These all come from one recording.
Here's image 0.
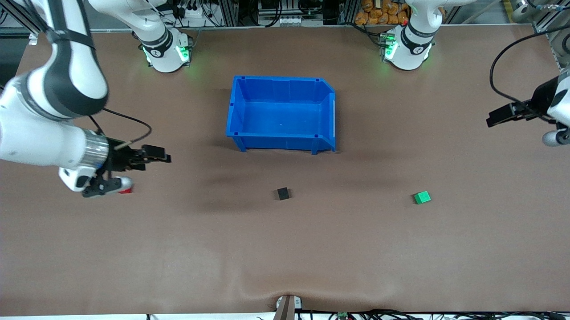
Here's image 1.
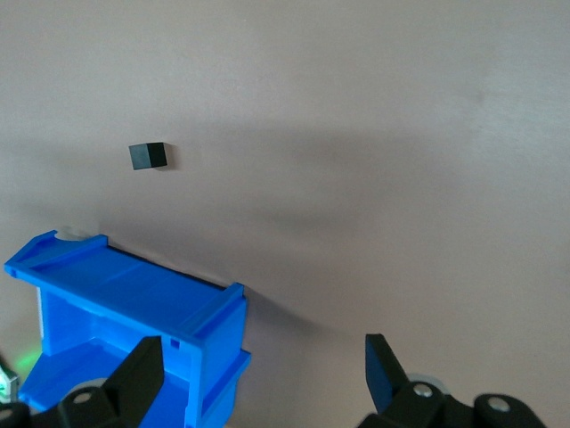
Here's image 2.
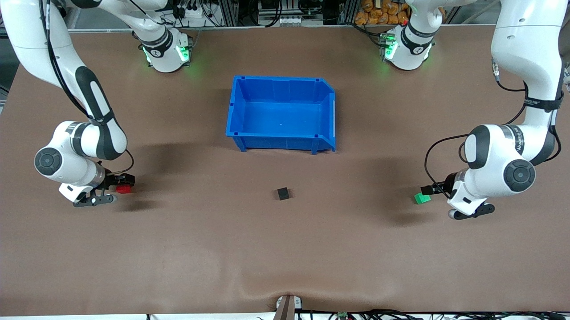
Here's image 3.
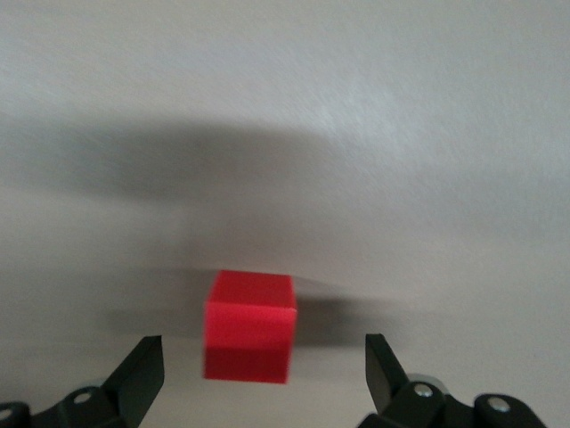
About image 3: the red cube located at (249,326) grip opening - 3.4 centimetres
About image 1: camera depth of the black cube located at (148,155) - 47.7 centimetres
